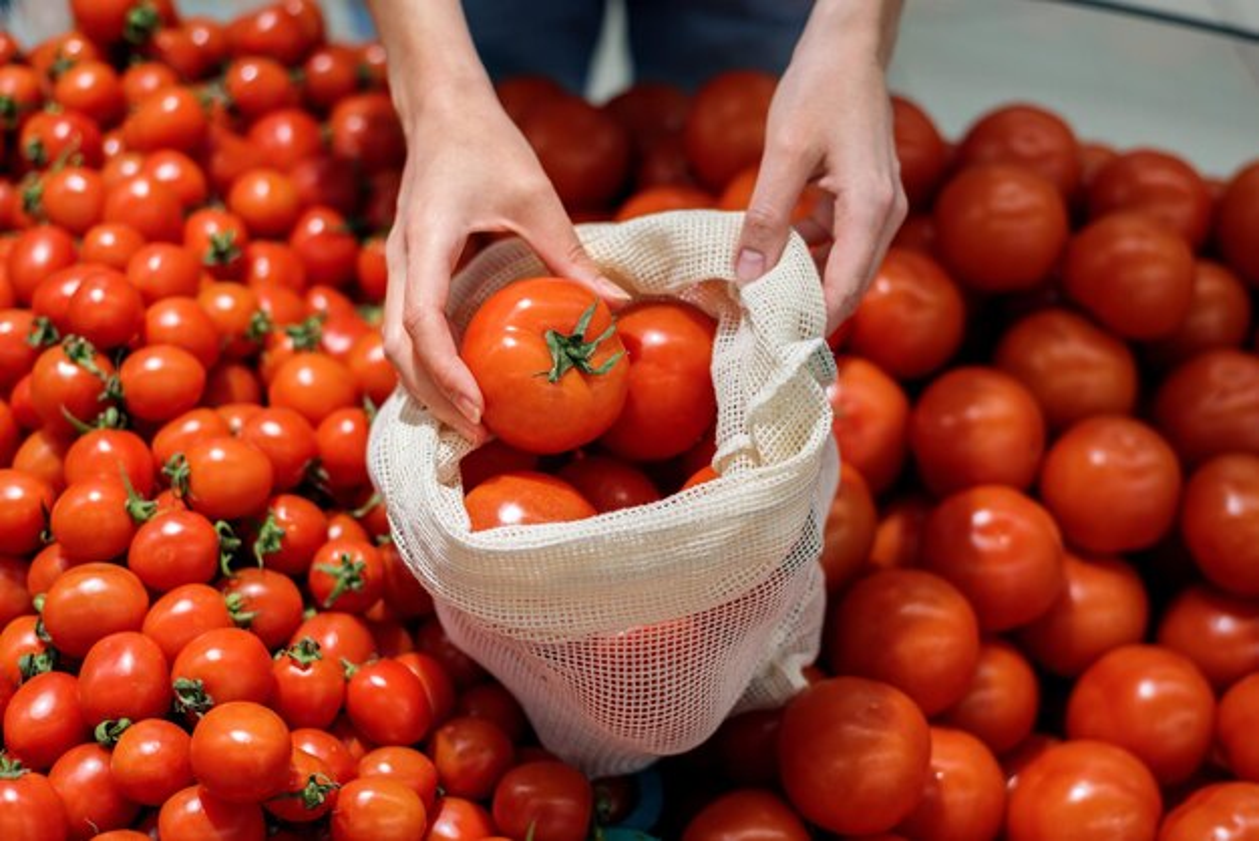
(1) Not the pixel distance, the real one: how far is the spot at [437, 69] from the spot at [240, 550]?
a: 0.254 meters
b: 0.390 meters
c: 0.165 meters
Solution: a
(2) At what distance from the camera does the red tomato at [554, 351] appear?
a: 0.875 meters
b: 0.420 meters
Solution: a
(3) The mesh bag at [668, 562]: less than 0.7 meters from camera?
a: No
b: Yes
Solution: a
(4) Does the camera see the spot at [169, 131] from a shorter distance than the spot at [437, 69]?
a: Yes
b: No
Solution: b
